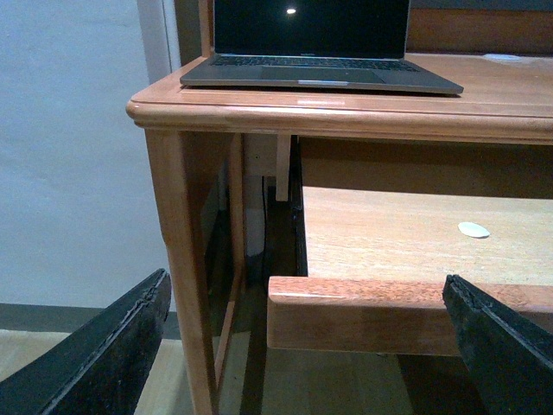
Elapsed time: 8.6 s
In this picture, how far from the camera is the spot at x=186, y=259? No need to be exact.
16 inches
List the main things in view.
A laptop, a wooden desk with an open drawer, a small white disc, a pale wall and two dark gripper fingers are in view.
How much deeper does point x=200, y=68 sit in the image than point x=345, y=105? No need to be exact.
4 inches
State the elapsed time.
8.6 s
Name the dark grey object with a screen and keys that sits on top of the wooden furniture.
It is an open laptop.
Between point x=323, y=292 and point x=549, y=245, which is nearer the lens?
Point x=323, y=292
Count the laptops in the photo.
One laptop.
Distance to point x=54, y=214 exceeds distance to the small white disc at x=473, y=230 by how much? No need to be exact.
17 inches
